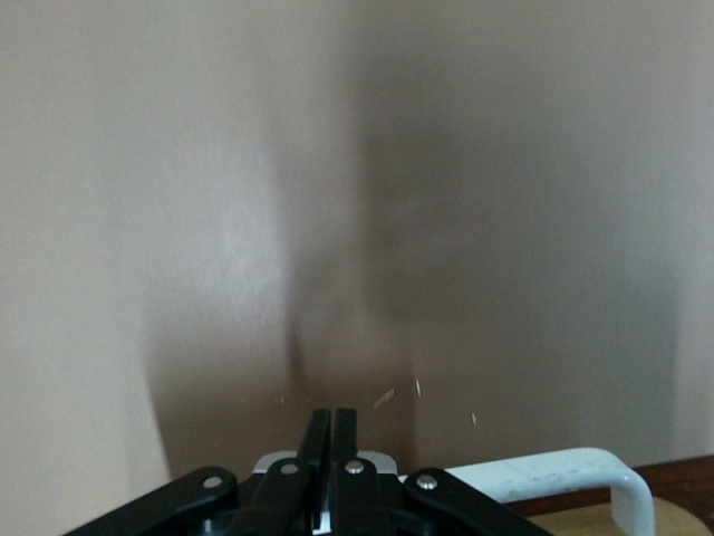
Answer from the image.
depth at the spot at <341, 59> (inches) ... 9.7
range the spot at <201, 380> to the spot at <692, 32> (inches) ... 14.6
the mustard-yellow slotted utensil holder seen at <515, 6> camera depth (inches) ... no mustard-yellow slotted utensil holder in this image
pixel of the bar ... <559, 475>
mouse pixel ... not in the image
